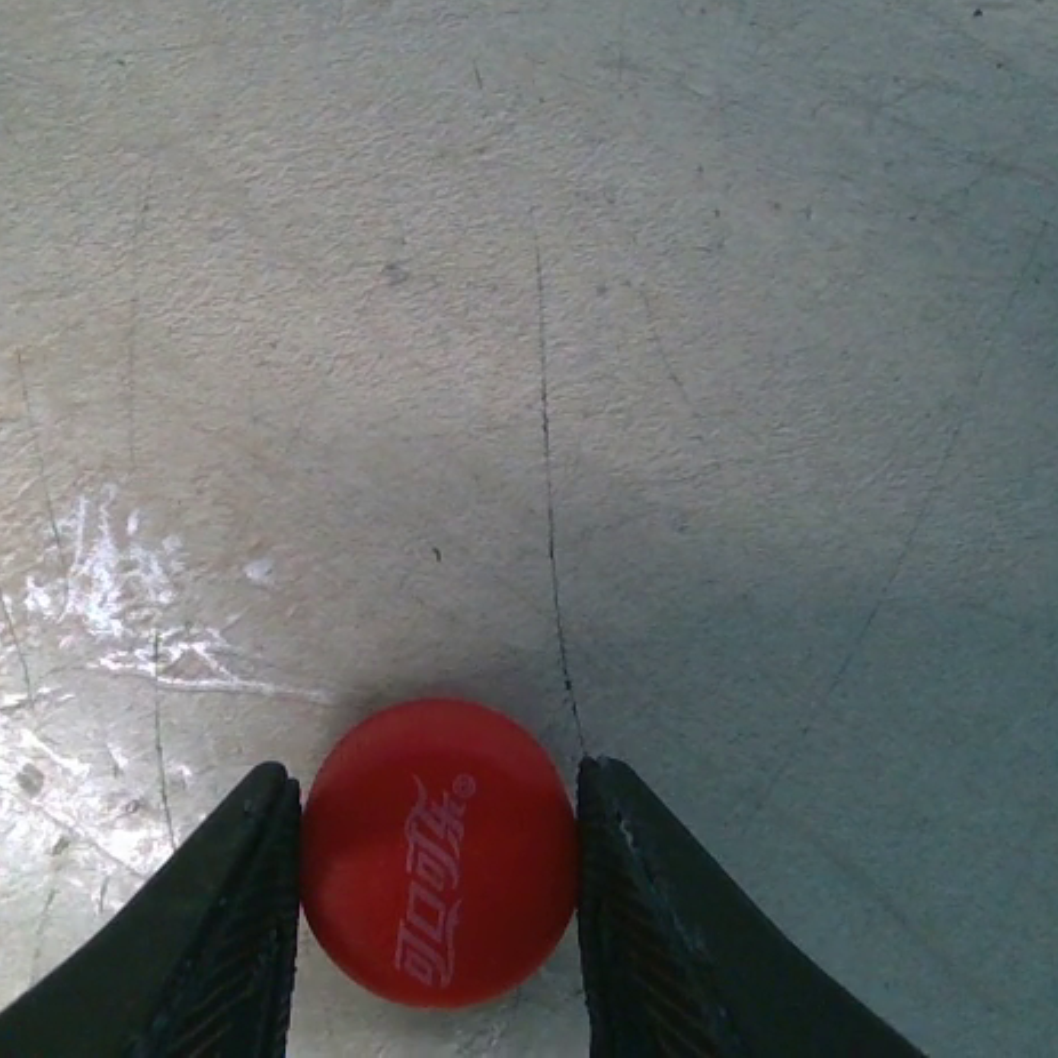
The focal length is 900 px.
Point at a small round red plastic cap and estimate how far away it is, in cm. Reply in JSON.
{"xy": [439, 851], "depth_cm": 9.2}
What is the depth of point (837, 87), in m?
0.10
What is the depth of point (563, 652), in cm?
10.5
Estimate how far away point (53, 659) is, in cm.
10.6
